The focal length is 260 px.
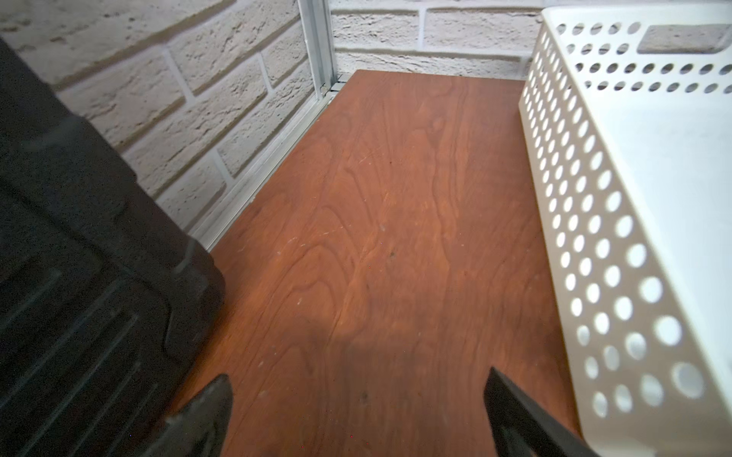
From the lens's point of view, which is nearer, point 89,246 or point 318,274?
point 89,246

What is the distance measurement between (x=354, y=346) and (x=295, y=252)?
8.6 centimetres

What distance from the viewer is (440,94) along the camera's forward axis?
343 mm

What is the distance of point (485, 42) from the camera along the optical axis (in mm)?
351

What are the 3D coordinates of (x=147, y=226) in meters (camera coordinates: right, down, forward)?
(-0.090, -0.004, 0.109)

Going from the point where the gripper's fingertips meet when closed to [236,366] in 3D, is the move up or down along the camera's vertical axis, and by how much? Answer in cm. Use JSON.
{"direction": "down", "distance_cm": 2.4}

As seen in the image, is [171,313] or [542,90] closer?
[171,313]

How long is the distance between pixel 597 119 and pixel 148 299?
0.789 ft

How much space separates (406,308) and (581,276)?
0.10m

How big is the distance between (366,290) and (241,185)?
20.5 centimetres

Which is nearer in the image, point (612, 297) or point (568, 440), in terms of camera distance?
point (568, 440)

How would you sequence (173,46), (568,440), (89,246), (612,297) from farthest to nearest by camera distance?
(173,46), (612,297), (89,246), (568,440)

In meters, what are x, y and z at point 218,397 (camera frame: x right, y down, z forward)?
(-0.046, 0.049, 0.083)

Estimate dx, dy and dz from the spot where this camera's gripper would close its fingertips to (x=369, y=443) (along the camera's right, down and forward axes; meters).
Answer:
(0.005, 0.049, 0.036)

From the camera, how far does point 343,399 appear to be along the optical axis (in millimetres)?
144

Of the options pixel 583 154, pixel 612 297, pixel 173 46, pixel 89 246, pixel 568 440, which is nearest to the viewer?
pixel 568 440

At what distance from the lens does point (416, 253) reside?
0.20 meters

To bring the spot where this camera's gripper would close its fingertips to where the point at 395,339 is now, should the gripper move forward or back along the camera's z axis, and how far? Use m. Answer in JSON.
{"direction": "forward", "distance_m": 0.066}

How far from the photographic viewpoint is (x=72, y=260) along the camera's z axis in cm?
8.6

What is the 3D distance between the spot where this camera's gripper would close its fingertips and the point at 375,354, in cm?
6.4

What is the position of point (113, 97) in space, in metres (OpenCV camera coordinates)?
(-0.180, -0.095, 0.187)

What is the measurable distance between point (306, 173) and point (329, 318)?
153mm

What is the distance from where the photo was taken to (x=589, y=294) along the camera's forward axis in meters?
0.13

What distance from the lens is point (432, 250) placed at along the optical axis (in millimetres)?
198

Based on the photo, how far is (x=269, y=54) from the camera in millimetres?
322

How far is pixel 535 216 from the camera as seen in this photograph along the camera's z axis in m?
0.21

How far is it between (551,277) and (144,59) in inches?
13.31
